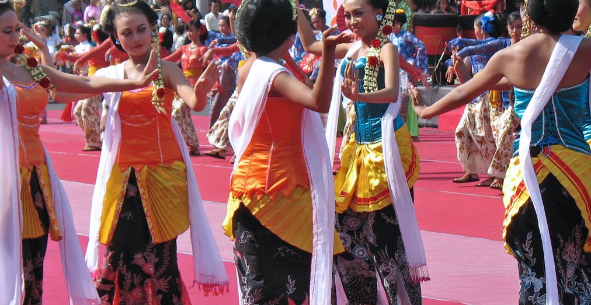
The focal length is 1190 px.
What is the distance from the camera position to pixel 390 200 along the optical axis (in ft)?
19.1

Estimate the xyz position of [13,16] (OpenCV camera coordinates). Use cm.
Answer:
(-120, -58, 512)

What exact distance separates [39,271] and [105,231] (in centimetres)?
54

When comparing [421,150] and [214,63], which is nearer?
[214,63]

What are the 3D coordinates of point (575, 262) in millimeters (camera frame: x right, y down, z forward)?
(1086, 428, 4608)

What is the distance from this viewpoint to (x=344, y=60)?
5.74 meters

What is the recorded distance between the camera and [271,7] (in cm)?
451

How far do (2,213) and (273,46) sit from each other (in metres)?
1.38

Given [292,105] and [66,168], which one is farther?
[66,168]

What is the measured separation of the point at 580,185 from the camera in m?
4.56

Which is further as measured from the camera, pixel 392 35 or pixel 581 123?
pixel 392 35

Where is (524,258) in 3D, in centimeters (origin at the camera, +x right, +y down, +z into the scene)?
(88, 40, 455)

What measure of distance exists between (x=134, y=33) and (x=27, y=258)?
1230mm

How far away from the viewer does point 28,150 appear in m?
5.14

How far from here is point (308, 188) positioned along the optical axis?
4.58 meters

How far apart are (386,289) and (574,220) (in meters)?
1.42

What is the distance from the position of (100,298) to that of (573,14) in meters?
2.55

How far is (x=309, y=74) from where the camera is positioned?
14943mm

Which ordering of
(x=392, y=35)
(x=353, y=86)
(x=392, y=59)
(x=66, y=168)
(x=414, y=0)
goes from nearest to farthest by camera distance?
(x=353, y=86)
(x=392, y=59)
(x=392, y=35)
(x=66, y=168)
(x=414, y=0)

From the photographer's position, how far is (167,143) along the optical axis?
18.7 ft

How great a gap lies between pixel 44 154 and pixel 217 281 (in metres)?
1.01

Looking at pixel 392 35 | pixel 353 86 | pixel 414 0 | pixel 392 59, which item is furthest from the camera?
pixel 414 0

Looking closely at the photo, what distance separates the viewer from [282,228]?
4506mm
